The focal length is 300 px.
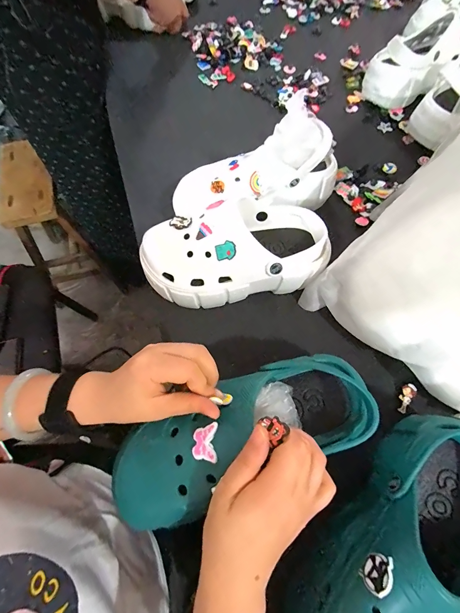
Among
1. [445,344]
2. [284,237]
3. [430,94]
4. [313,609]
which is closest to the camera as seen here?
[313,609]

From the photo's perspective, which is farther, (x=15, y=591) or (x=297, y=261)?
(x=297, y=261)

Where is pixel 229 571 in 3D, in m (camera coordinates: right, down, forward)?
(0.000, 0.184, 0.210)

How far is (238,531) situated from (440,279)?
0.290 meters

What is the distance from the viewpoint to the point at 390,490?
0.260 meters

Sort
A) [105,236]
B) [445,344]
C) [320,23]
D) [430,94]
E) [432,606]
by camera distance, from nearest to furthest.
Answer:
[432,606] → [445,344] → [430,94] → [320,23] → [105,236]

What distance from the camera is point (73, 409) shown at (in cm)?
28.4

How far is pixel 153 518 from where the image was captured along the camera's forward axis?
264 mm

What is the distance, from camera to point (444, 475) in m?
0.278

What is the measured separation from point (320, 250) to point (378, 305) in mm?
94

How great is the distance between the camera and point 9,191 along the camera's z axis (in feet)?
3.273

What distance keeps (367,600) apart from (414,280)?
0.276m

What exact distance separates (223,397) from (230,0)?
1.134 m

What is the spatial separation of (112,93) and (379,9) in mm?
744

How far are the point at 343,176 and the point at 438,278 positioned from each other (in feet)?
0.992

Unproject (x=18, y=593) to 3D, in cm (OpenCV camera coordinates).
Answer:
(-14.8, 20.1, 21.2)

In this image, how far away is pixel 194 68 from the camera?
677 mm

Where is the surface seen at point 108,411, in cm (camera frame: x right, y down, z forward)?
(-11.3, 9.8, 28.2)

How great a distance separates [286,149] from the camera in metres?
0.389

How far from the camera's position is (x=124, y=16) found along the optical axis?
718 millimetres

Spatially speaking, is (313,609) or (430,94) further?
(430,94)

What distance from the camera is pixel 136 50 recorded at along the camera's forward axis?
71.7 centimetres

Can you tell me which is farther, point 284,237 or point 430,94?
point 430,94
